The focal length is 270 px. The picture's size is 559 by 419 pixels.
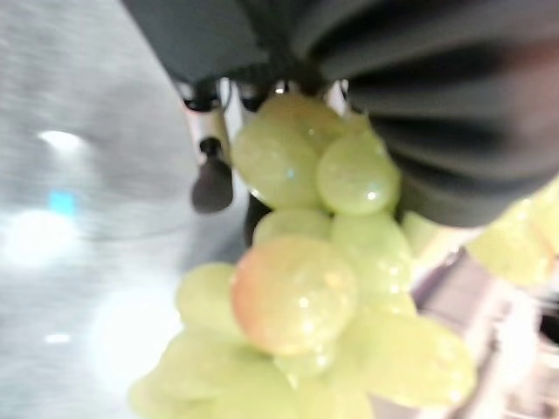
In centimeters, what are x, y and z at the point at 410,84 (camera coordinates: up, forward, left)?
(2.5, 4.8, -2.2)

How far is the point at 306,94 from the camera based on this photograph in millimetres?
97

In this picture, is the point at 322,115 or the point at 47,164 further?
the point at 47,164

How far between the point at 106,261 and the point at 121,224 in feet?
0.249

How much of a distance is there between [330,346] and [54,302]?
606 millimetres

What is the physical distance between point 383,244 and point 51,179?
555 mm

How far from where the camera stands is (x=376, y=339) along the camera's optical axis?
0.069m

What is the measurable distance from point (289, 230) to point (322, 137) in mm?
33

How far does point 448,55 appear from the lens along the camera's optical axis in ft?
0.135

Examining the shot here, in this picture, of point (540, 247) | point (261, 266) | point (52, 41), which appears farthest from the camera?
point (52, 41)

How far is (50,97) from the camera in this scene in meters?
0.417

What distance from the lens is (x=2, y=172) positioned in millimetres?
405

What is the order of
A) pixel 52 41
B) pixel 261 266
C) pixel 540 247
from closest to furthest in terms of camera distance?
pixel 261 266 < pixel 540 247 < pixel 52 41

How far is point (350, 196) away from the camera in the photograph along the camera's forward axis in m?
0.072

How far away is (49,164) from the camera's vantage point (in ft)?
1.428

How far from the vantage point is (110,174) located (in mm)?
488

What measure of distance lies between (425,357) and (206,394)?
54 millimetres

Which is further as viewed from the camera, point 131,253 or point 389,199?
point 131,253

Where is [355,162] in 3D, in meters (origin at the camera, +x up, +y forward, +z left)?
(0.017, 0.072, -0.018)

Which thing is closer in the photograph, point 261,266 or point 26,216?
point 261,266

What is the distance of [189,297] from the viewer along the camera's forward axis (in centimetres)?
7.3

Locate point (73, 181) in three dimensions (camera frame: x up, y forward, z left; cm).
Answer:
(7.6, 45.9, 35.6)

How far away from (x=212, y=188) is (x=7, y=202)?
1.644 feet
